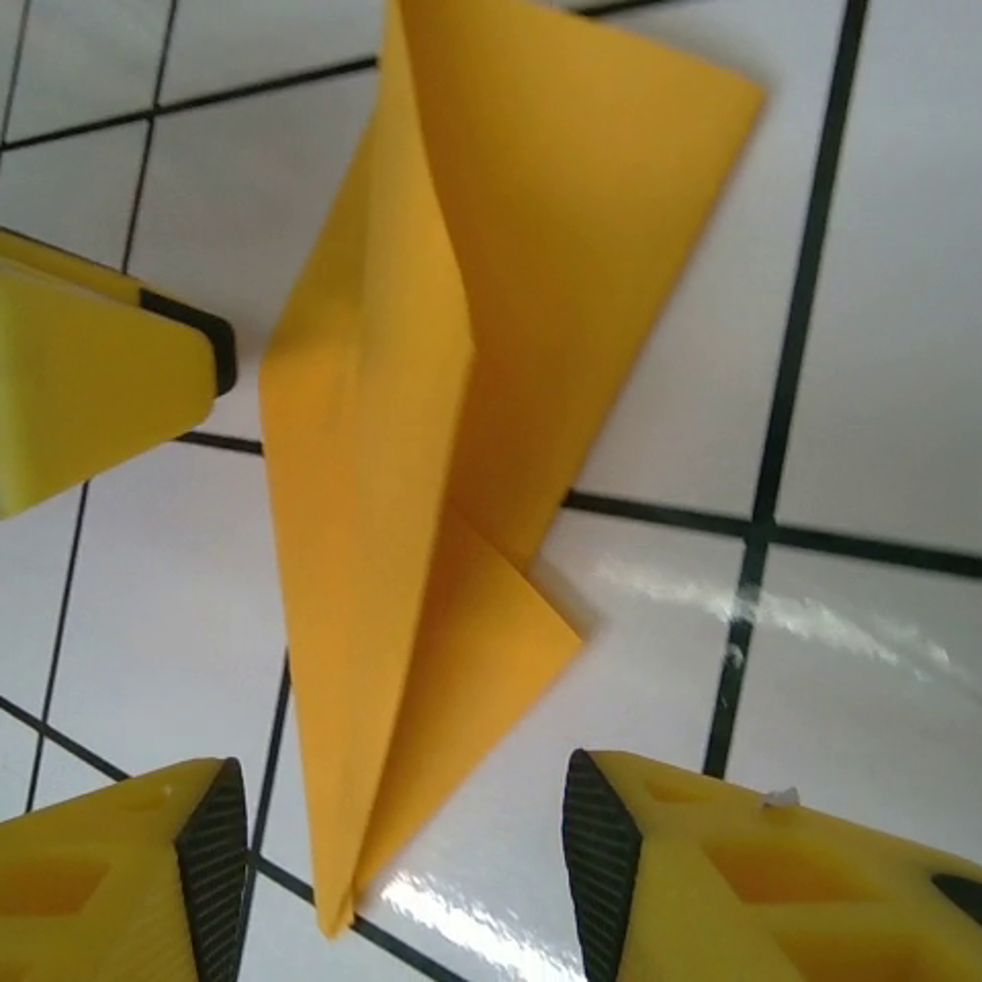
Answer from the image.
Please estimate how far the orange-yellow paper sheet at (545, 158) lies ahead of the gripper tips along its pointing axis. Give it in m. Roughly is fine. Use a full sentence. Moving straight along its axis, the tool tip reaches the level of the orange-yellow paper sheet after 0.11 m.
lateral offset of the orange-yellow paper sheet from the gripper fingers? Give it in m. Roughly is fine. Use a full sentence. Laterally, the orange-yellow paper sheet lies away from the gripper tips by 0.03 m right.
